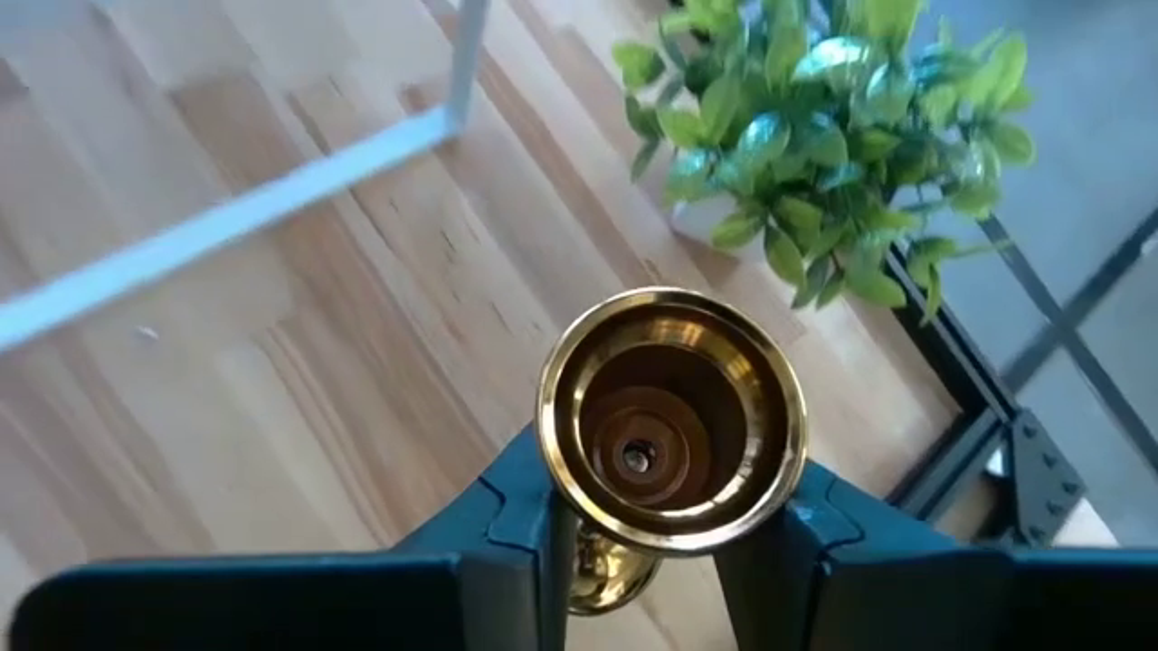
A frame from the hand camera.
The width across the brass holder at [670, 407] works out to 3.3 cm.
